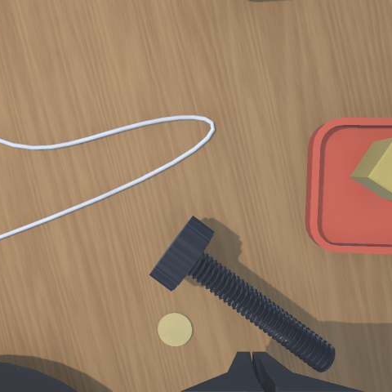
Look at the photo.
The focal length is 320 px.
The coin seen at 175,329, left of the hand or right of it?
left

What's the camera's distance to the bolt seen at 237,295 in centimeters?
20.5

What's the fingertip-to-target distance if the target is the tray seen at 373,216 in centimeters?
14.1

